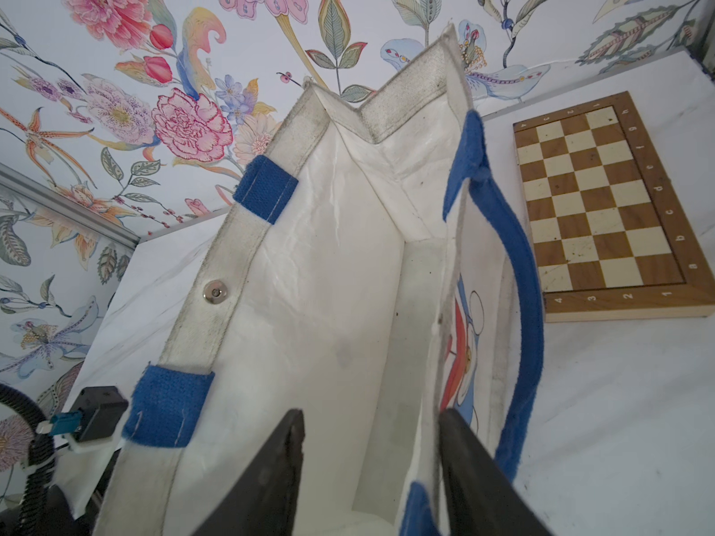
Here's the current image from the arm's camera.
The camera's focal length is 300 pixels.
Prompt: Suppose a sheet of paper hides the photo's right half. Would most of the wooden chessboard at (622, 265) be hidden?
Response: Yes.

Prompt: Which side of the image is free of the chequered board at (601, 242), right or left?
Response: Left.

